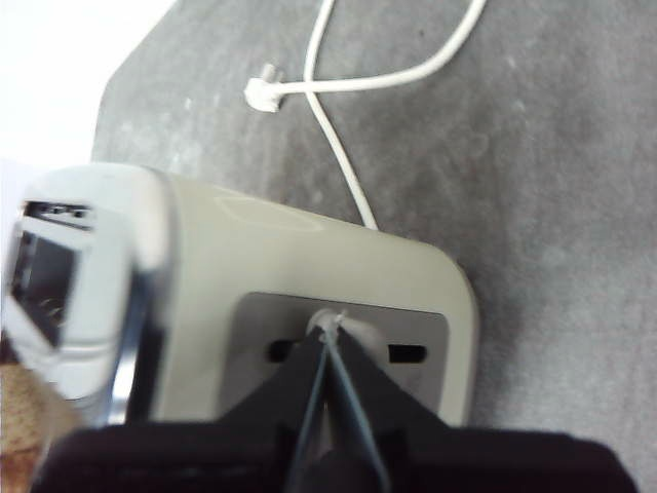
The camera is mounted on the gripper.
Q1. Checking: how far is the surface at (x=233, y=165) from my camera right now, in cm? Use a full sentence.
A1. The range from the camera to the surface at (x=233, y=165) is 48.0 cm.

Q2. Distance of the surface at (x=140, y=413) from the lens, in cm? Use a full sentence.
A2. In camera coordinates, the surface at (x=140, y=413) has a depth of 12.2 cm.

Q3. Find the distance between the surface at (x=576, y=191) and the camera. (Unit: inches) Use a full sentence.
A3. In this image, the depth of the surface at (x=576, y=191) is roughly 8.7 in.

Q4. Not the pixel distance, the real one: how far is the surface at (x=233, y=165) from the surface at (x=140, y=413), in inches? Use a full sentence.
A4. The distance from the surface at (x=233, y=165) to the surface at (x=140, y=413) is 15.1 in.

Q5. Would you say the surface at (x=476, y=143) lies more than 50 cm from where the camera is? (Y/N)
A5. N

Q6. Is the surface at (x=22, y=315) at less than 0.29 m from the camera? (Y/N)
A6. Y

